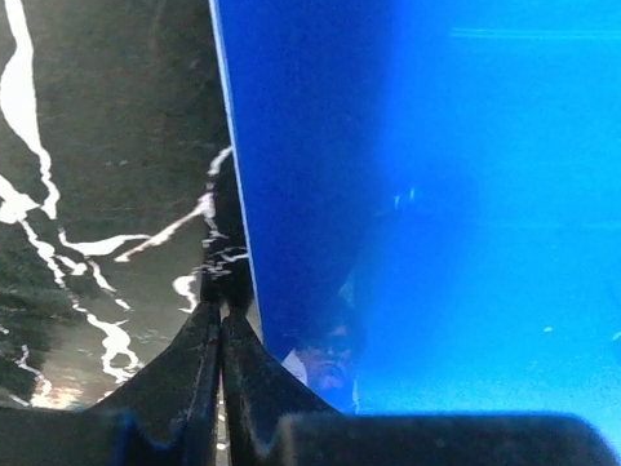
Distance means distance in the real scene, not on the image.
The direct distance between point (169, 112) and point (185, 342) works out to 0.05 meters.
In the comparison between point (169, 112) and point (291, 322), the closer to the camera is point (169, 112).
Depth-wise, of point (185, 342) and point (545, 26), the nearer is point (545, 26).
